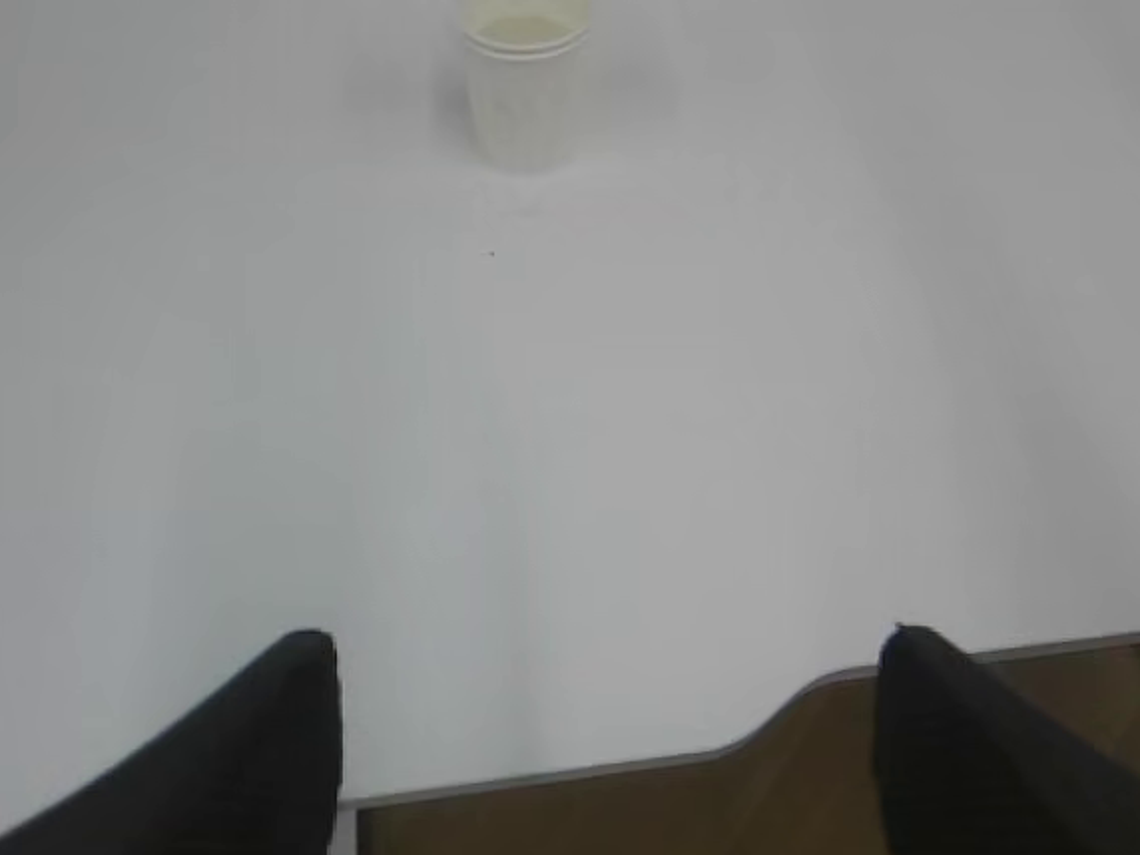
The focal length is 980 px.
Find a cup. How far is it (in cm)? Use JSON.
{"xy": [525, 90], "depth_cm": 48.0}
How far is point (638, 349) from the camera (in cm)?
47.3
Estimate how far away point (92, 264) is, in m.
0.487
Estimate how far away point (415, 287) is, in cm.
48.7
